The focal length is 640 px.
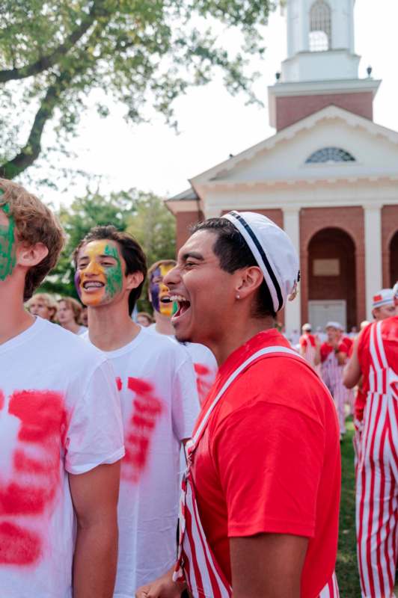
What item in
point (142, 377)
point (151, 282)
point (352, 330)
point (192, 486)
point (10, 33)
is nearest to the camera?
point (192, 486)

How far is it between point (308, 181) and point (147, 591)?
29.0 m

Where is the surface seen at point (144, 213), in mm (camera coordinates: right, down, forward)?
(-4471, -6965, 52438)

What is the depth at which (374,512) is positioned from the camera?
4.35 meters

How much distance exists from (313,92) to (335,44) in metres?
3.98

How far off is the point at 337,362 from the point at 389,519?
8.92 metres

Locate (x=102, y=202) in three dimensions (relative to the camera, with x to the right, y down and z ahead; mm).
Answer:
(-7379, -7437, 49500)

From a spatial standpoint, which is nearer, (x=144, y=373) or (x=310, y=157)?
(x=144, y=373)

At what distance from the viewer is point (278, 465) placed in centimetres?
137

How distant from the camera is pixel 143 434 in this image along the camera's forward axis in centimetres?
298

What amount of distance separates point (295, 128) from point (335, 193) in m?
3.69

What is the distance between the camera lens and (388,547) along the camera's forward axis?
4324 millimetres

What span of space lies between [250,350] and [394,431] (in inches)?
116

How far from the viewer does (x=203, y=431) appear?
1.66m

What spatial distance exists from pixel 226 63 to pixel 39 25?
4.60 metres

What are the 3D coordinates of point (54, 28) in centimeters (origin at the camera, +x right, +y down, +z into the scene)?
(-223, -420, 1001)

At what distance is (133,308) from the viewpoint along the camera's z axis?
364cm

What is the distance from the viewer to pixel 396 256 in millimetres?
33625

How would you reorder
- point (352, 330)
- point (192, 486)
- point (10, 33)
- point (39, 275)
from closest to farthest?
1. point (192, 486)
2. point (39, 275)
3. point (10, 33)
4. point (352, 330)

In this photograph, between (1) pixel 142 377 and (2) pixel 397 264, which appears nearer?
(1) pixel 142 377

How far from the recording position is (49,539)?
6.06 ft

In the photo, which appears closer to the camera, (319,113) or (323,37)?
(319,113)

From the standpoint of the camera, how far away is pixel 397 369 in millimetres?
4398
